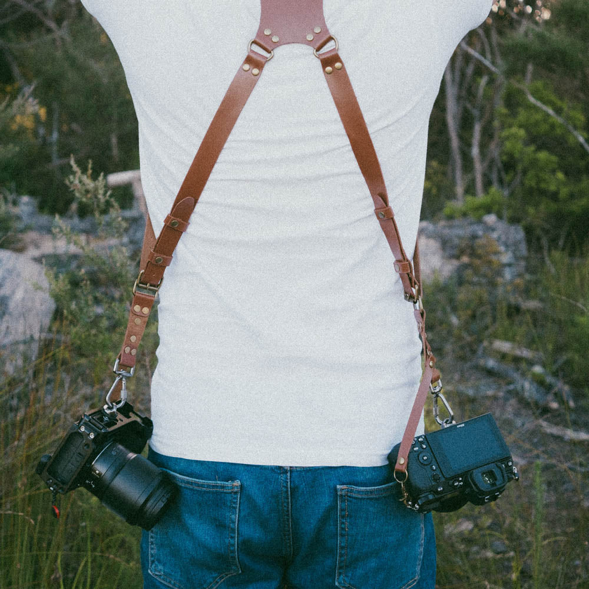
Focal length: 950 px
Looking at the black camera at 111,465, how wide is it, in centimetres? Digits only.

13.5

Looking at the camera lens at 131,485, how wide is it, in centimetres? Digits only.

6.4

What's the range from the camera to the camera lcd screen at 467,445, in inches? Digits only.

40.5

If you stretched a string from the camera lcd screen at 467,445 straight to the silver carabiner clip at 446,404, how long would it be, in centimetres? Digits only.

5.0

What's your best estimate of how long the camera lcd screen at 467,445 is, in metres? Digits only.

0.076

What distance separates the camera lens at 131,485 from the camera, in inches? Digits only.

39.1

